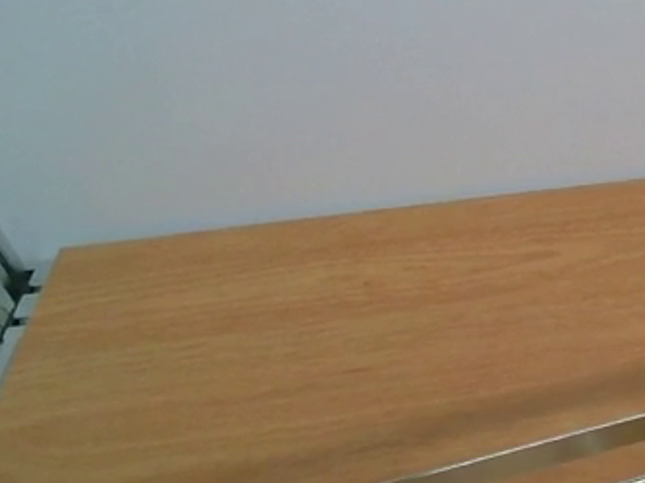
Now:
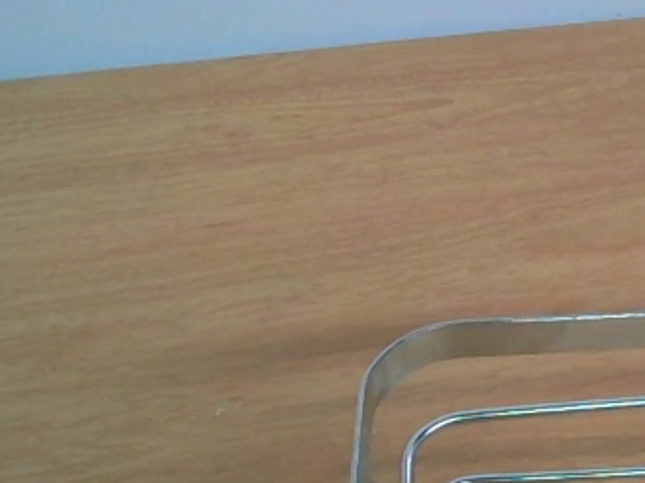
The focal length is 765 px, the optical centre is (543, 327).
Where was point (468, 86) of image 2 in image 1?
[575, 238]
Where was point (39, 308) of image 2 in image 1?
[207, 444]
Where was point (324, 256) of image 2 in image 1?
[447, 401]
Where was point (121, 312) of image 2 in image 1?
[274, 450]
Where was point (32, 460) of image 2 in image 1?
out of view
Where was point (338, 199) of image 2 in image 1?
[459, 347]
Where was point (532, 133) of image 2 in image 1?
[633, 284]
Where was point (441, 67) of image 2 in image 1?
[550, 219]
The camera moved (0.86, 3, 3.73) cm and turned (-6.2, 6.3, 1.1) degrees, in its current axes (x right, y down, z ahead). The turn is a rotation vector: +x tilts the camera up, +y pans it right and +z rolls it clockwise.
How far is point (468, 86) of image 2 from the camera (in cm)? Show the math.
Same point in image 1: (575, 238)
Lens distortion: small
Corrected for the turn = (575, 238) rotated by (6.2, -6.3, -1.1) degrees = (488, 153)
Shift in y = 153 − 86 = 67 px
Pixels from centre = 153 − 327 = -174 px
Depth = (focal length × move down − pixels from centre × move ahead) ÷ shift = (765 × 3 − (-174) × 3.73) ÷ 67 = (2295 − (-649.02)) ÷ 67 = 2944.02 ÷ 67 = 43.9 cm
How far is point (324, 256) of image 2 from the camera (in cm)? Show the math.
Same point in image 1: (447, 401)
Lens distortion: small
Corrected for the turn = (447, 401) rotated by (6.2, -6.3, -1.1) degrees = (361, 321)
Shift in y = 321 − 256 = 65 px
Pixels from centre = 321 − 327 = -6 px
Depth = (focal length × move down − pixels from centre × move ahead) ÷ shift = (765 × 3 − (-6) × 3.73) ÷ 65 = (2295 − (-22.38)) ÷ 65 = 2317.38 ÷ 65 = 35.7 cm
